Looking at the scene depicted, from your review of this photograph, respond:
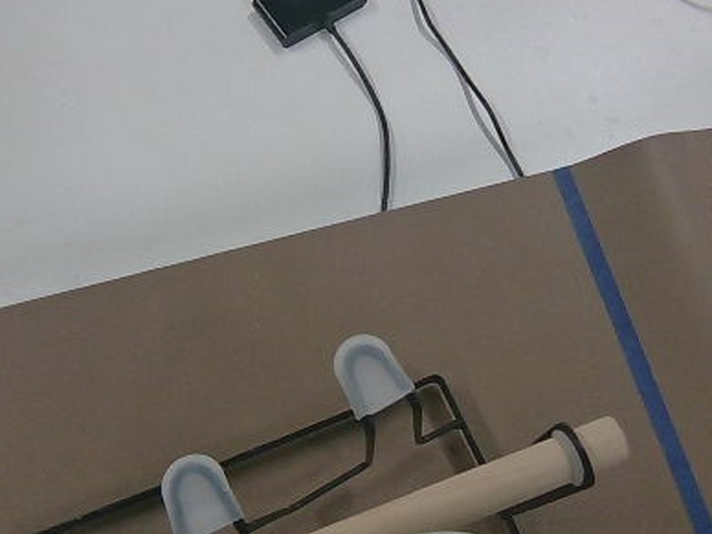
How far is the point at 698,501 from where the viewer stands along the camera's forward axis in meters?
0.412

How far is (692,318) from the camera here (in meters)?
0.444

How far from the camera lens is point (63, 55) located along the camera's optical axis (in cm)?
62.6

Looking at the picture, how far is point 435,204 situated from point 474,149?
0.145m

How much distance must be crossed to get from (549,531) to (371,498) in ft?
0.285

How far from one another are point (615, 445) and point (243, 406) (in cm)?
23.0

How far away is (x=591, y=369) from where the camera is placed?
1.430ft

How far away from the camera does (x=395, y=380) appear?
0.273 m

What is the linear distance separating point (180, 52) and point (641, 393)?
15.88 inches

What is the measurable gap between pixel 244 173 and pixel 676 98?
12.47 inches

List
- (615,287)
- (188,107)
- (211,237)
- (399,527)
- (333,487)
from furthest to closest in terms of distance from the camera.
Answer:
(188,107), (211,237), (615,287), (333,487), (399,527)

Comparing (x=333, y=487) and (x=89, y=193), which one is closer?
(x=333, y=487)

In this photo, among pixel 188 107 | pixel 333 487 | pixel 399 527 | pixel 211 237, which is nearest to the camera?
pixel 399 527

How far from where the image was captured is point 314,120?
23.87 inches

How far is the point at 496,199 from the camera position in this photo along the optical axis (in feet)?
1.538

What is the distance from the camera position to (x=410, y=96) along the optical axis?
61.4cm

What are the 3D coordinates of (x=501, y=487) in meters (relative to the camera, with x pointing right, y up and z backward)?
(0.041, -0.062, -0.239)

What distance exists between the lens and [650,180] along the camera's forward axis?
469 millimetres

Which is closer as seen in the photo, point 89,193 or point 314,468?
point 314,468

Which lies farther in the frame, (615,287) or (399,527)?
(615,287)

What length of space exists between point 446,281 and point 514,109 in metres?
0.211

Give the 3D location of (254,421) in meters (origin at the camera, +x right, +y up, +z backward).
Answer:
(-0.051, -0.077, -0.428)

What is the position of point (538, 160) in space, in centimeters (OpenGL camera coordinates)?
(12.9, 7.5, -59.6)
